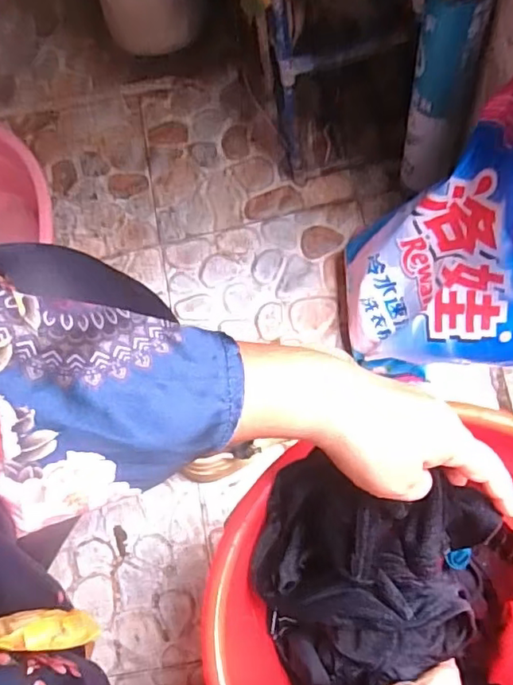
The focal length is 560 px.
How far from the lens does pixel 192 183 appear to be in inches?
36.19

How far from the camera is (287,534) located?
406 mm

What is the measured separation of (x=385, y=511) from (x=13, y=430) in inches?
9.14

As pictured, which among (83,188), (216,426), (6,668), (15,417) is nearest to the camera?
(6,668)

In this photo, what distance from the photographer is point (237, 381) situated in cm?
28.0

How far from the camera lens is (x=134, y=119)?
966 millimetres

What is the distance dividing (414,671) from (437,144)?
0.61 metres

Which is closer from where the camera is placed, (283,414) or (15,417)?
(15,417)

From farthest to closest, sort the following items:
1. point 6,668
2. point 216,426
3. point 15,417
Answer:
point 216,426 > point 15,417 > point 6,668

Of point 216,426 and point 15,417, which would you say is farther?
point 216,426

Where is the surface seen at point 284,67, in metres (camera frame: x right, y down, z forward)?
(0.032, -0.288, 0.701)

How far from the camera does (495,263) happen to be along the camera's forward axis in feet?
1.99

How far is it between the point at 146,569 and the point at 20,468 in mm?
517

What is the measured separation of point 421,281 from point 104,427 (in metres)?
0.51

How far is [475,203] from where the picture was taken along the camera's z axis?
0.64 m

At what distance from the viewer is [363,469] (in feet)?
0.96

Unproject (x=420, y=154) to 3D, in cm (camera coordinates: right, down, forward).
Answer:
(21.3, -22.3, 78.4)

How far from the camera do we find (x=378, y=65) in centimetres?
95.3

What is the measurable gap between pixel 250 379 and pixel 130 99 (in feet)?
2.66

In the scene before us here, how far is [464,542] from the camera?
0.36 meters

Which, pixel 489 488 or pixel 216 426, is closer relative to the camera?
pixel 216 426

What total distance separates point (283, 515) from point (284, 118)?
0.67 m

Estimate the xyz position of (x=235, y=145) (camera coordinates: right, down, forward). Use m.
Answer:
(-0.032, -0.274, 0.922)
